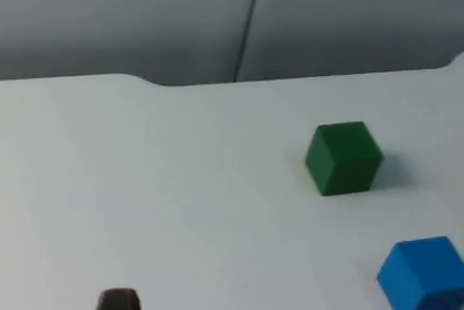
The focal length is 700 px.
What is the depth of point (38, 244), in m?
0.634
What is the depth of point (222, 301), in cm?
60.0
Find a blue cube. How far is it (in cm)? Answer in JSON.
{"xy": [425, 278], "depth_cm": 56.9}
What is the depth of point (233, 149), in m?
0.737
